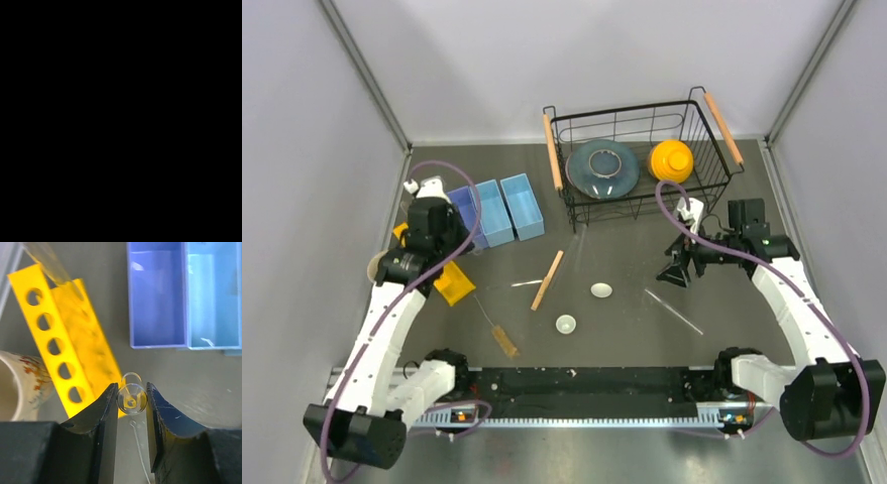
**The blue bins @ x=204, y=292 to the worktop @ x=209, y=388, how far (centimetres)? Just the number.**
16

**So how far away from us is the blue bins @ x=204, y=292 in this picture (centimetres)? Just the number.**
32

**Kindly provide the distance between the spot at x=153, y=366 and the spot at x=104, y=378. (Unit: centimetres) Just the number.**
8

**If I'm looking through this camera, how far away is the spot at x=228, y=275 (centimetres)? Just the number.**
28

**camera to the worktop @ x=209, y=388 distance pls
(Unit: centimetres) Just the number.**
33

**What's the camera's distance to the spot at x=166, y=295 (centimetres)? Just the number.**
32

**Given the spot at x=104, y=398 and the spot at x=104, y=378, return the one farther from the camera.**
spot at x=104, y=378

